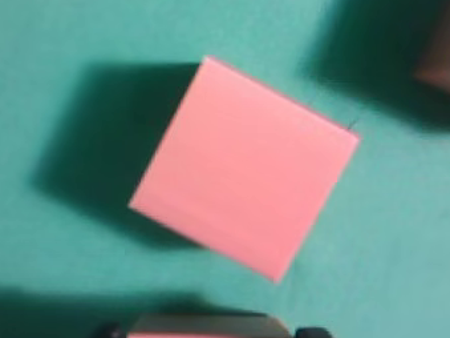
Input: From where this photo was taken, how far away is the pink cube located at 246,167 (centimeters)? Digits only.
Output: 11.2
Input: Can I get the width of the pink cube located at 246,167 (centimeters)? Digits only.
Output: 2.9
